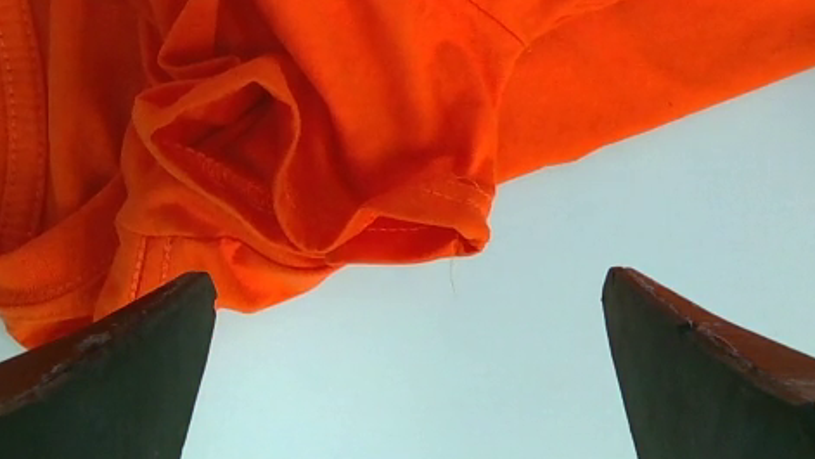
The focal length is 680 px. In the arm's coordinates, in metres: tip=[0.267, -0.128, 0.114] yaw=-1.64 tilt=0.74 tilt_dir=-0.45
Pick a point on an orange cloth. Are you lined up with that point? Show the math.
Orange cloth: at (310, 14)
Going straight down, the gripper lands at: (345, 225)
Error right in the image ~ -0.008 m
Error up in the image ~ 0.061 m
Image right, in the arm's axes = (cos(yaw), sin(yaw)) = (cos(-1.64), sin(-1.64)) = (-0.069, -0.998)
Image up, in the arm's axes = (-sin(yaw), cos(yaw)) = (0.998, -0.069)
Move = error right * image right + error up * image up = -0.008 * (-0.069, -0.998) + 0.061 * (0.998, -0.069) = (0.061, 0.004) m
Target = tip + move = (0.267, -0.128) + (0.061, 0.004) = (0.328, -0.124) m
Length of the move = sqrt(0.061**2 + 0.004**2) = 0.061 m
Lined up (within 0.02 m)? 0.061 >= 0.02, so no
